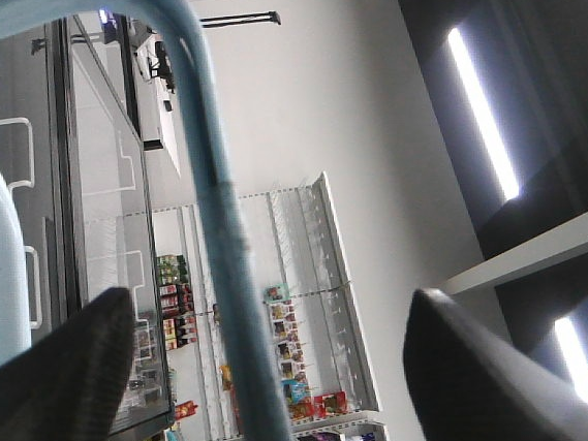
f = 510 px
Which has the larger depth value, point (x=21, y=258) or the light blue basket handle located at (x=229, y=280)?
Looks like point (x=21, y=258).
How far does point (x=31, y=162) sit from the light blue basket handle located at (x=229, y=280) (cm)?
That's roughly 81.4 cm.
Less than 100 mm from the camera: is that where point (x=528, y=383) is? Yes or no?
yes
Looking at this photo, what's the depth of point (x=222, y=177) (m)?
Roughly 0.105 m.
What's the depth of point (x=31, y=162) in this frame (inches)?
Looks like 31.4 in.
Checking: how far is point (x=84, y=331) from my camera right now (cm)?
9.1 cm or so.
